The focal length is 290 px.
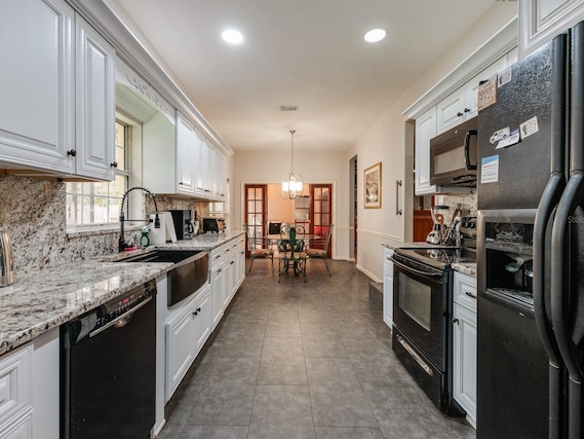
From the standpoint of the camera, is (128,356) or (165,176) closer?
(128,356)

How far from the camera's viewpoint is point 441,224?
2.81 metres

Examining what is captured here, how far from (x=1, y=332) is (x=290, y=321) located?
8.95ft

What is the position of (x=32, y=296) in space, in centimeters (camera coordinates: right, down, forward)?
(-92, 27, 97)

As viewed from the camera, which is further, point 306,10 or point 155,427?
point 306,10

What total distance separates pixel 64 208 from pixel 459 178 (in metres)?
2.65

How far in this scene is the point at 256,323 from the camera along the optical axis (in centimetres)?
308

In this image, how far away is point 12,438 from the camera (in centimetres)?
66

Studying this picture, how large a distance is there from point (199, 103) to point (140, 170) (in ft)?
6.05

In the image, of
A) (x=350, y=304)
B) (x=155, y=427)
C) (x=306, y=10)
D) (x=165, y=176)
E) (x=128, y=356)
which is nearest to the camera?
(x=128, y=356)

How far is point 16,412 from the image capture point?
68cm

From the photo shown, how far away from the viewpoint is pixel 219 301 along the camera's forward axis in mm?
2818

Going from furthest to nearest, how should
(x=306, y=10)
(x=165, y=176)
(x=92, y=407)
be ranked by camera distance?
(x=165, y=176), (x=306, y=10), (x=92, y=407)

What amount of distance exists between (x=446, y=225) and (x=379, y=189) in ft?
6.83

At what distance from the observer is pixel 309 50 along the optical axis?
285 cm

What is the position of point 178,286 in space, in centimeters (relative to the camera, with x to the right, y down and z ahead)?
(-69, 40, 169)

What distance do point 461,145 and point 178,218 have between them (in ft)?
9.13

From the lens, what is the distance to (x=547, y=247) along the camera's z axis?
0.89 meters

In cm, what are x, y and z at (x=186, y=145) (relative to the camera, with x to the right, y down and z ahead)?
(-112, -78, 298)

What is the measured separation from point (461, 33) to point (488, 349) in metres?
2.72

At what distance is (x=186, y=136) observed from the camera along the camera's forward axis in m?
2.99

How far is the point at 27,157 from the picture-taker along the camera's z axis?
3.46 feet
